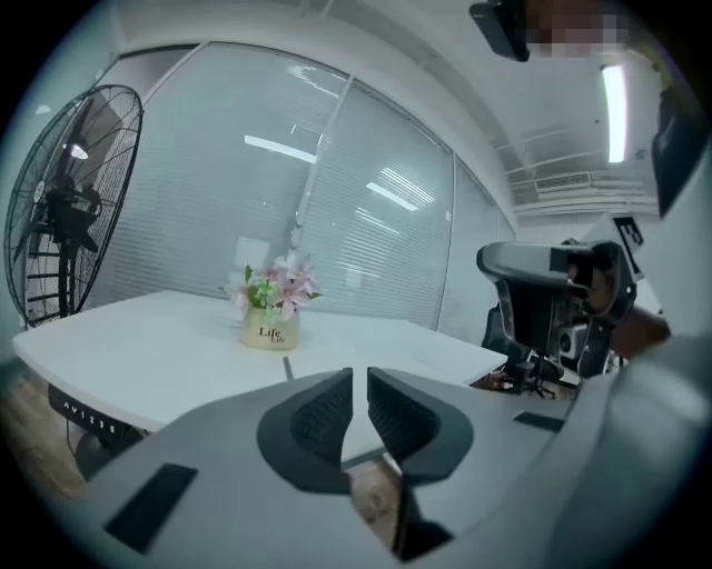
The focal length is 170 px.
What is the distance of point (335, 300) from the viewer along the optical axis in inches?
32.37

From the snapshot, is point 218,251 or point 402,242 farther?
point 402,242

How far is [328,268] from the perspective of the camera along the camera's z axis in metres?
0.793

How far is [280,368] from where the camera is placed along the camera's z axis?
240 millimetres

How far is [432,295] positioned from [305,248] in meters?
0.907

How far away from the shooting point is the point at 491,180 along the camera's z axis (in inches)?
62.42

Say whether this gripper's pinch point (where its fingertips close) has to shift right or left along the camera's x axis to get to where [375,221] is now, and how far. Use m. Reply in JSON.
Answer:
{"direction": "right", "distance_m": 0.090}

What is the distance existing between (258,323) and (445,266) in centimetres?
127.0

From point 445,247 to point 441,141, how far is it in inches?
38.31

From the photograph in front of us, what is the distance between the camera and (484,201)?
1510mm

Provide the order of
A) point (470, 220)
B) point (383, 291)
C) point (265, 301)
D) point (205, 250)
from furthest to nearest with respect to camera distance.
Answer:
1. point (470, 220)
2. point (383, 291)
3. point (205, 250)
4. point (265, 301)

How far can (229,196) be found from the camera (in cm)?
55.2

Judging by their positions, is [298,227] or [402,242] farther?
[402,242]

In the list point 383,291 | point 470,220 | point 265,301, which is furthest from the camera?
point 470,220

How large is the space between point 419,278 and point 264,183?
102.2 centimetres

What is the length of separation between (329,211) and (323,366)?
0.704 meters

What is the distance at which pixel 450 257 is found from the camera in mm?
1203

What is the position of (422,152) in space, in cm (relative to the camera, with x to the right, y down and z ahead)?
(48.6, -100.2, 103.0)

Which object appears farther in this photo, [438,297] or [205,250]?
[438,297]

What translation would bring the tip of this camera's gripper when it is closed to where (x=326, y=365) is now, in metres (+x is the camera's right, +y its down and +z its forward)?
(-0.065, 0.094, 0.179)

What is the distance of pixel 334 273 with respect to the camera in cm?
80.8

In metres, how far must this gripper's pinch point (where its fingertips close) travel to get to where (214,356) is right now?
0.266

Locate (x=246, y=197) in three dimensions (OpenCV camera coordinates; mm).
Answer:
(-470, -372, 586)

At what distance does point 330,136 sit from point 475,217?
1.478 meters

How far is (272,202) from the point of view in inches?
25.15

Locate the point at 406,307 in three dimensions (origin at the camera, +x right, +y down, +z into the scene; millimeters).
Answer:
(310, 142, 1040)

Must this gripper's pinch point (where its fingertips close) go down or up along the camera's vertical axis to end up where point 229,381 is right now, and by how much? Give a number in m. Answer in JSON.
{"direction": "down", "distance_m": 0.073}
